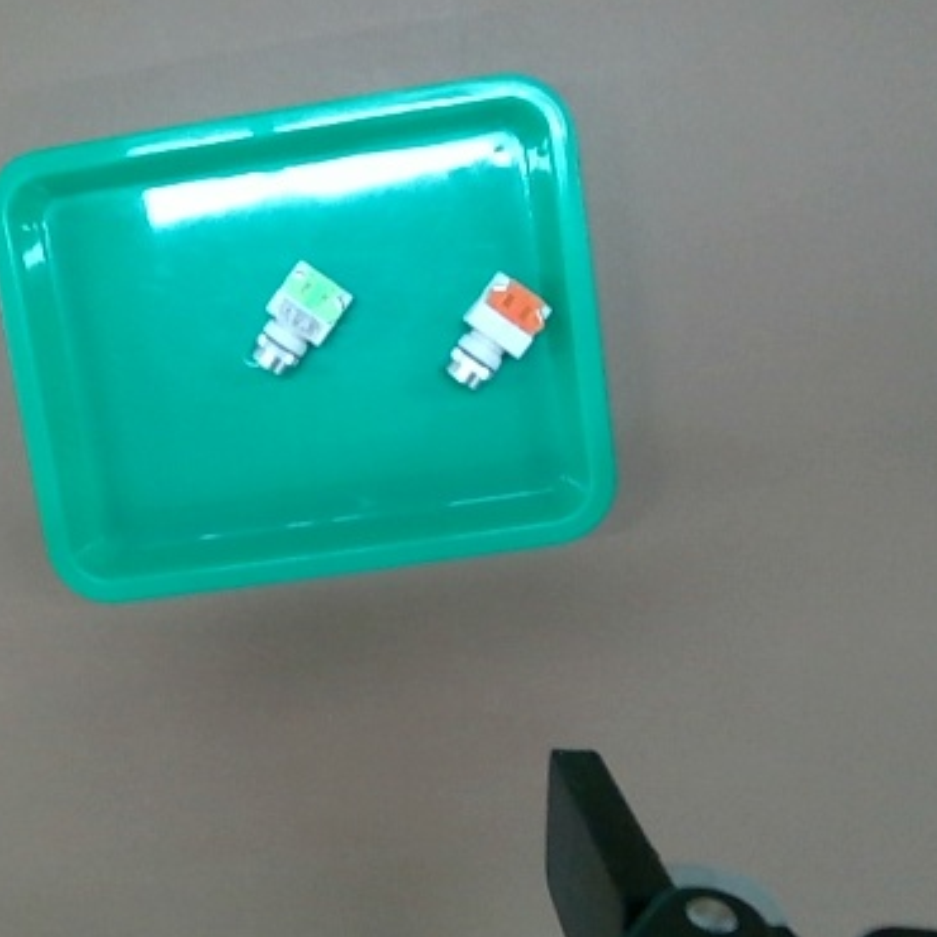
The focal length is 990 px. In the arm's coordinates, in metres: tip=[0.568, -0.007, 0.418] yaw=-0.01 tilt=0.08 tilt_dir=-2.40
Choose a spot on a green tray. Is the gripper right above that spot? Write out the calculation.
Green tray: at (165, 467)
Going straight down, the gripper lands at: (351, 400)
Error right in the picture: about -0.114 m
Error up in the picture: about -0.040 m
Picture right, in the arm's axes = (cos(yaw), sin(yaw)) = (cos(-0.01), sin(-0.01)) = (1.000, -0.010)
Picture up, in the arm's axes = (-sin(yaw), cos(yaw)) = (0.010, 1.000)
Move = error right * picture right + error up * picture up = -0.114 * (1.000, -0.010) + (-0.040) * (0.010, 1.000) = (-0.114, -0.039) m
Goal = tip + move = (0.568, -0.007) + (-0.114, -0.039) = (0.454, -0.046) m
Length of the move = sqrt((-0.114)^2 + (-0.039)^2) = 0.120 m
Lined up (within 0.02 m)? 0.120 >= 0.02, so no
